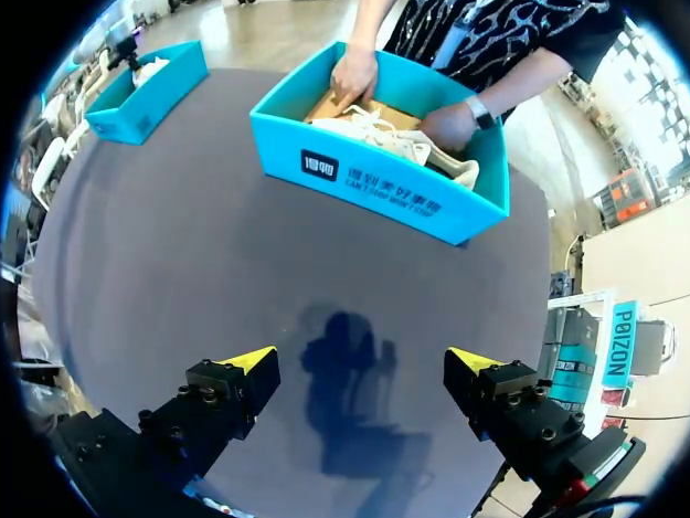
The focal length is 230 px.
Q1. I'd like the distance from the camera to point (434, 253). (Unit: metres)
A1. About 0.378 m

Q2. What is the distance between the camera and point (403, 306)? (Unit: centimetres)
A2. About 34.9 cm

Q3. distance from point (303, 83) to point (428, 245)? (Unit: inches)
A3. About 14.4 in

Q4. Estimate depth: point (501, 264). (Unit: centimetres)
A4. About 39.4 cm

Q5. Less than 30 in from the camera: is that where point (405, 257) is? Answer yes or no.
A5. Yes

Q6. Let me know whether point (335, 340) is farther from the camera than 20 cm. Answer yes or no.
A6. Yes

